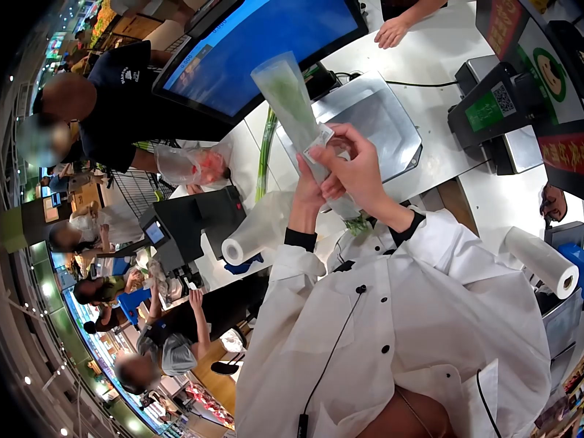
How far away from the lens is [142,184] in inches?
63.20

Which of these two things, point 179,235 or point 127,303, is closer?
point 179,235

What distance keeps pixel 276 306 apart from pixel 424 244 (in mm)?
269

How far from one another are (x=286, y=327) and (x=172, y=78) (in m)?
0.50

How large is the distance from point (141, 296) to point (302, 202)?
61.07 inches

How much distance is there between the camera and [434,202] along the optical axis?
1.28 m

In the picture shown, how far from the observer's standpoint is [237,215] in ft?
3.04

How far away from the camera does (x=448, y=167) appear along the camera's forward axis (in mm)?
585

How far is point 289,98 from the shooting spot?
0.23 m

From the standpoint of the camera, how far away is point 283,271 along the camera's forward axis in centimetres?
42.1

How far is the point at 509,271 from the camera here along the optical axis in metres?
0.21

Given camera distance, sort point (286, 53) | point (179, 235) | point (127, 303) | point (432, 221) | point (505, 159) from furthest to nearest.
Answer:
1. point (127, 303)
2. point (179, 235)
3. point (505, 159)
4. point (432, 221)
5. point (286, 53)

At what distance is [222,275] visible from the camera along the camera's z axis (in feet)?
3.48

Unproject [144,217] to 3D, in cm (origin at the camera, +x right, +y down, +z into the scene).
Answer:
(-49.5, -0.9, 63.2)

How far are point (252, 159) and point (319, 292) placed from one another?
25.67 inches

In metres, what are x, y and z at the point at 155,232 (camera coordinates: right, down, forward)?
(-0.444, 0.039, 0.631)

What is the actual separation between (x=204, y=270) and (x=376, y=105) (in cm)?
110.0

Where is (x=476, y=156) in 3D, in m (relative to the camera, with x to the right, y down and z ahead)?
(0.583, -0.210, 0.517)

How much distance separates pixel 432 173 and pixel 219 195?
0.78 meters

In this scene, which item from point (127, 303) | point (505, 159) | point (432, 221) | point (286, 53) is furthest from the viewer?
point (127, 303)

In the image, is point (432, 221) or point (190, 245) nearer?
point (432, 221)

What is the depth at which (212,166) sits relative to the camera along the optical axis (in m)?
0.88
